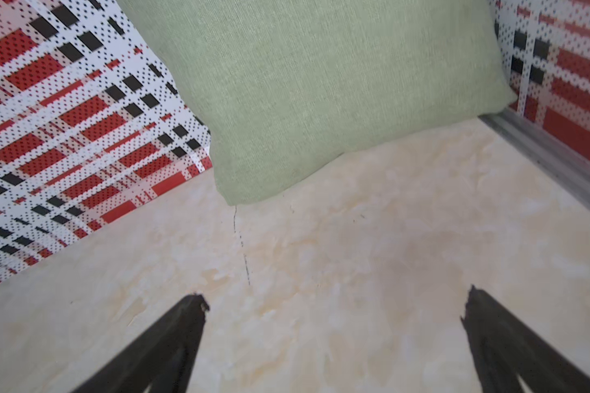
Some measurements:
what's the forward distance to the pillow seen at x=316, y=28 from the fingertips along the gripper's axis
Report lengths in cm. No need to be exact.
About 23 cm.
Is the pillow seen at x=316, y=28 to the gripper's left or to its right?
Left.
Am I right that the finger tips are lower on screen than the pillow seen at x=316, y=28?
Yes.
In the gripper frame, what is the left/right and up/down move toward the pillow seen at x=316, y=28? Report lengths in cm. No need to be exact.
Left: 2 cm and up: 8 cm.
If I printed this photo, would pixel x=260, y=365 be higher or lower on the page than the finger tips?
Lower.
